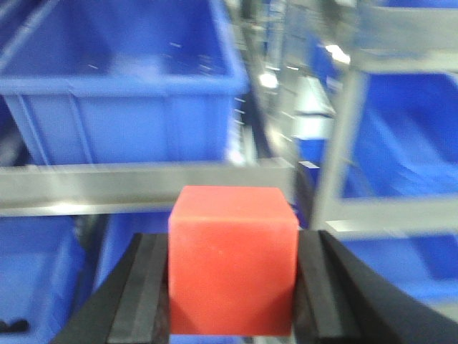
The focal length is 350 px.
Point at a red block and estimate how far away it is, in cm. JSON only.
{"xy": [232, 236], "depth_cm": 9.4}
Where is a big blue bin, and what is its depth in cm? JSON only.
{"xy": [102, 86], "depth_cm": 49.1}
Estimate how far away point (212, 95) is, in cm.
53.4
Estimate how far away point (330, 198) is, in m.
0.801
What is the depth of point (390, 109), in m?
1.153
